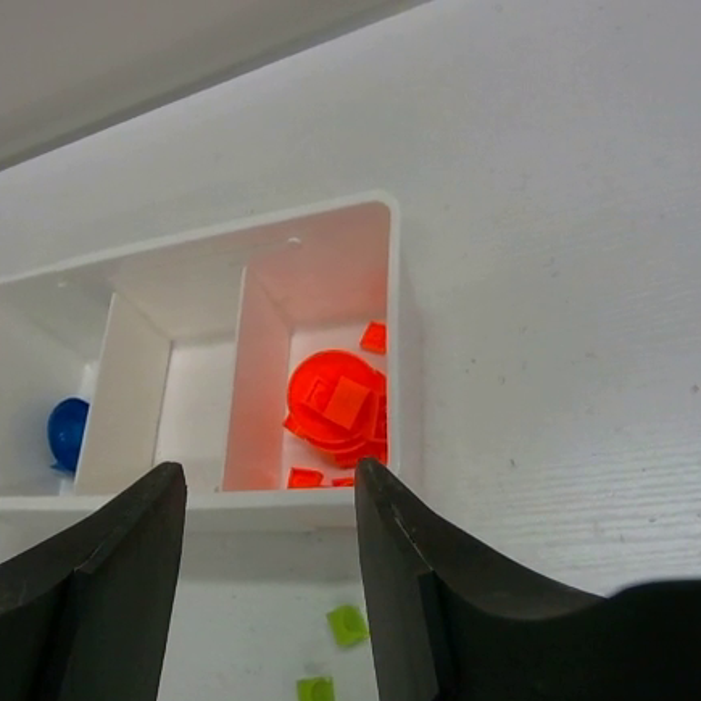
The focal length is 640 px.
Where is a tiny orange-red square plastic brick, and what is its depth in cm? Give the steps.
Position in the image: (350, 395)
Opposite edges: (336, 423), (356, 384)
Apparent size = √((356 − 336)² + (423 − 384)²) = 44 px
Actual size ≈ 2.1 cm
Depth = focal length × actual size / apparent size = 640 × 2.1 / 44 = 30.5 cm
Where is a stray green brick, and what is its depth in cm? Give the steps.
Position in the image: (347, 624)
Opposite edges: (340, 606), (355, 644)
Apparent size = √((355 − 340)² + (644 − 606)²) = 41 px
Actual size ≈ 1.8 cm
Depth = focal length × actual size / apparent size = 640 × 1.8 / 41 = 28.1 cm
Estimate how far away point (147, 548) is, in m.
0.110
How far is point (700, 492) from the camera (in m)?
0.273
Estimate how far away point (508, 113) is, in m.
0.390
